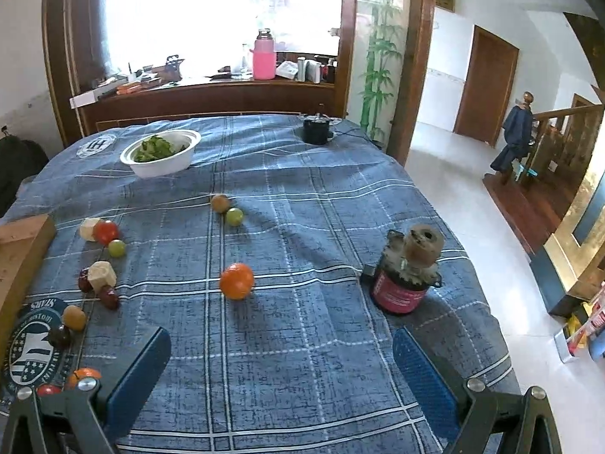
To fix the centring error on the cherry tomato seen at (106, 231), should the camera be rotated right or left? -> left
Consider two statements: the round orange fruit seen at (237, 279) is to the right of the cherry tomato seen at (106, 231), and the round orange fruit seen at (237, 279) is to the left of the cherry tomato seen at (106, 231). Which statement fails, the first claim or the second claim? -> the second claim
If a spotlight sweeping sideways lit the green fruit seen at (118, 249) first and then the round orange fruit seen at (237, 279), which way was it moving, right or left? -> right
